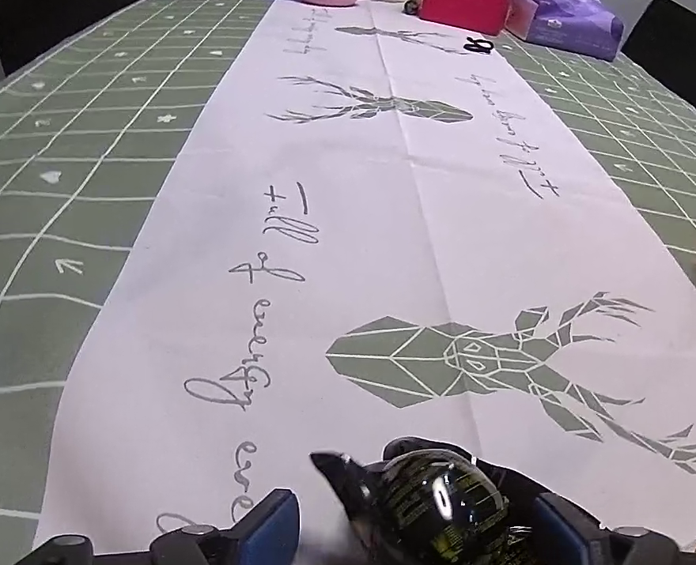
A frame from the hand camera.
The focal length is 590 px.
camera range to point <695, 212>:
38 cm
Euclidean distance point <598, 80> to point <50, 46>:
69 cm
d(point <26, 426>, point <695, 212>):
43 cm
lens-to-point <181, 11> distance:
72 cm
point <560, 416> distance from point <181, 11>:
73 cm
